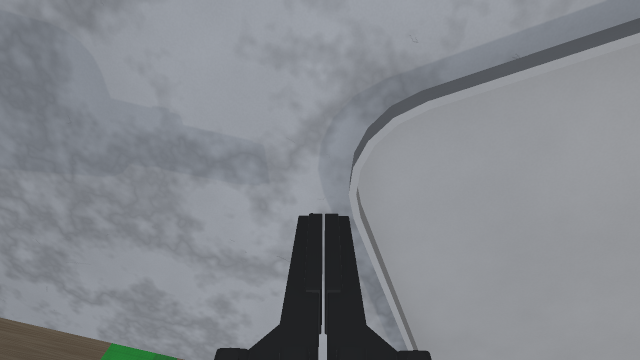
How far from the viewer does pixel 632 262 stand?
16.0 cm

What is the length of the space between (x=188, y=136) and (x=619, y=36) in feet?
0.545

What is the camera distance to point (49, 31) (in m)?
0.140

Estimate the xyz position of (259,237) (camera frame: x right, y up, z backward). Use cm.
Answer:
(-3.3, -3.1, -18.3)

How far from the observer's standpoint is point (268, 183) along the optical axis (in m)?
0.165

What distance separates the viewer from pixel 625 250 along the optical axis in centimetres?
15.7

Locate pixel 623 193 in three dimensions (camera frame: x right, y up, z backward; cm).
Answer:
(12.9, -0.6, -14.3)

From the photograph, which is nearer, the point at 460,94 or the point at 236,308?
the point at 460,94

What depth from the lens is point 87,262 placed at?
0.209m

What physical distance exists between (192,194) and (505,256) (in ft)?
0.526

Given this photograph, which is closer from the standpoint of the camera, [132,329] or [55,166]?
[55,166]

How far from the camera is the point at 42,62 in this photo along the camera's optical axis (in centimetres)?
14.7

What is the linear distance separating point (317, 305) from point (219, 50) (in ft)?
0.344

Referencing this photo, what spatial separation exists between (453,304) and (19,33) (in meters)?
0.243

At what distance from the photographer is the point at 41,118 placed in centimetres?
16.1

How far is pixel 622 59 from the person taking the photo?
0.119 m

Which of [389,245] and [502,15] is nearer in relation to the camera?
[502,15]

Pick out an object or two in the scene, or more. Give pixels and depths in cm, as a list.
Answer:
- tray (512, 206): 15.2 cm
